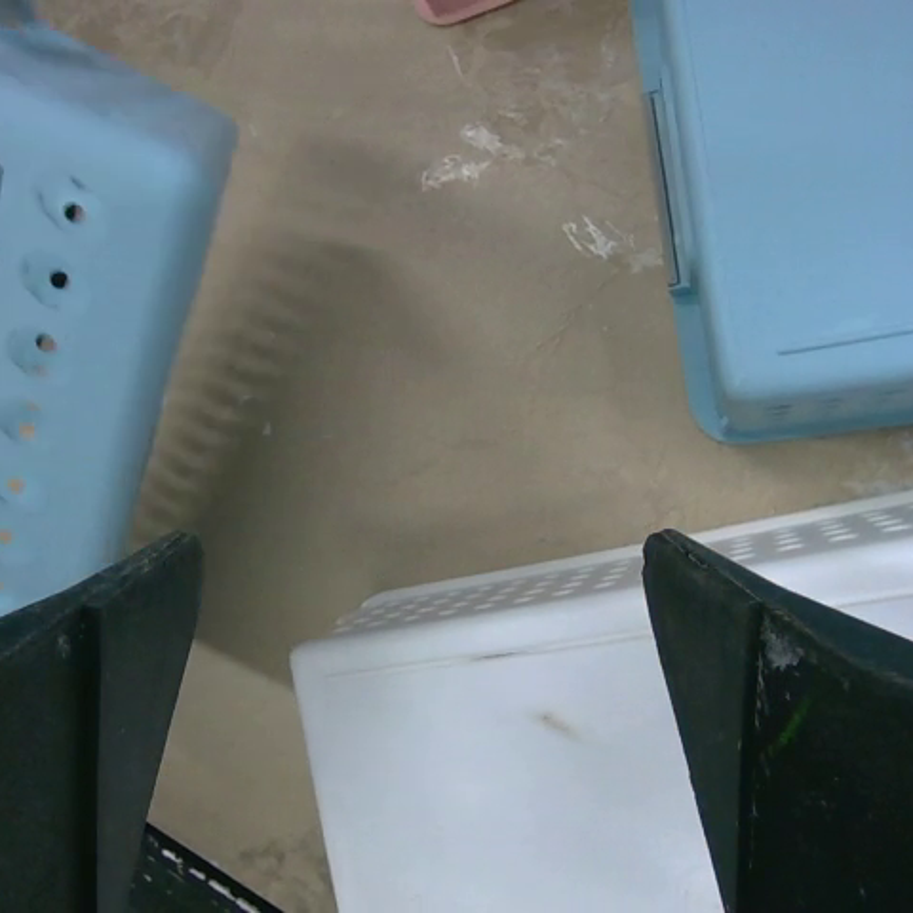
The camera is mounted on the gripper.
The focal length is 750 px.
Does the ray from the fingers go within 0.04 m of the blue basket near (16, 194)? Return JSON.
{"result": false}

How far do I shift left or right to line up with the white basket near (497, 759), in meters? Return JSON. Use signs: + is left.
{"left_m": -0.024}

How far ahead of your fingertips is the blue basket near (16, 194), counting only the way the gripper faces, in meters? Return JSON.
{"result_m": 0.051}

